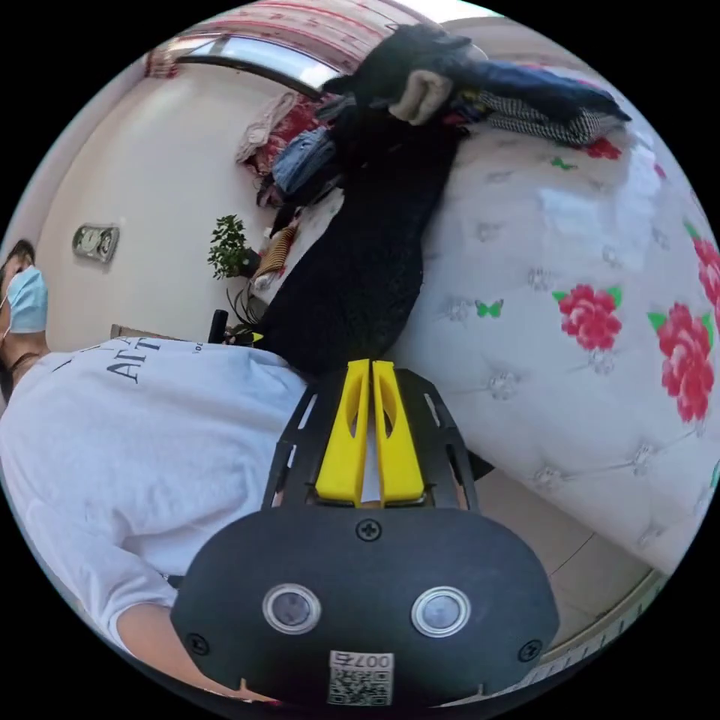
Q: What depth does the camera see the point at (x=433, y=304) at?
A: Close to 0.333 metres.
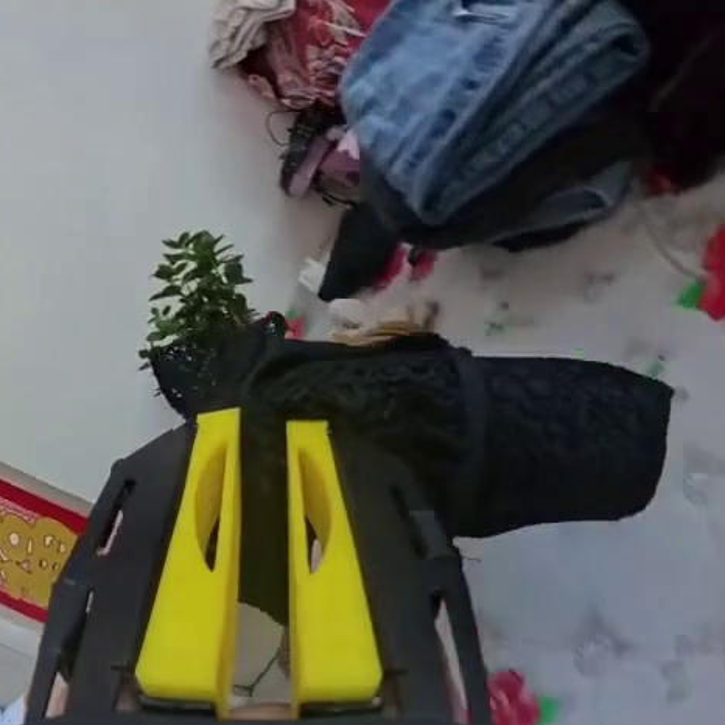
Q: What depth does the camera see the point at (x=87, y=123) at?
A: Close to 1.155 metres.
